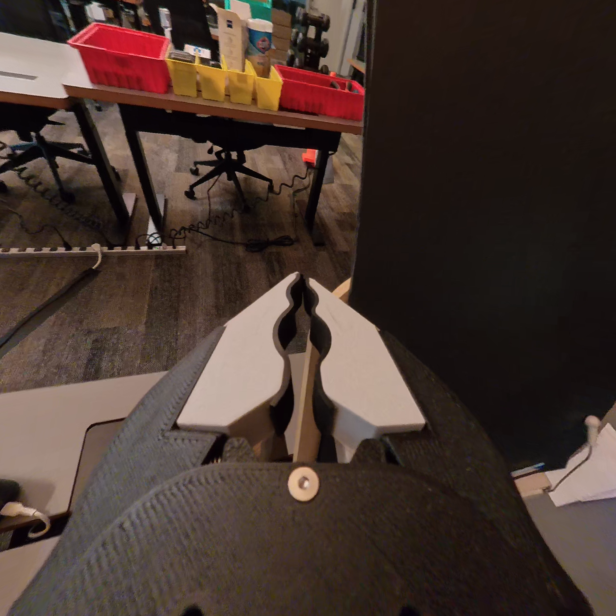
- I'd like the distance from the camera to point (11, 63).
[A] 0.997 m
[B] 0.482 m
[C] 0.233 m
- A
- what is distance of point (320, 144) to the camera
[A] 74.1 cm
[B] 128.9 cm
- B
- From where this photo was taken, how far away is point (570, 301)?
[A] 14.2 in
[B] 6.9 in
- B
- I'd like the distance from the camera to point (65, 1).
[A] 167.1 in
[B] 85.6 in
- B
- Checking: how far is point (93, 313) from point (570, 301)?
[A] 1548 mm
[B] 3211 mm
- A
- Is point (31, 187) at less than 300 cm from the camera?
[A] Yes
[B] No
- A
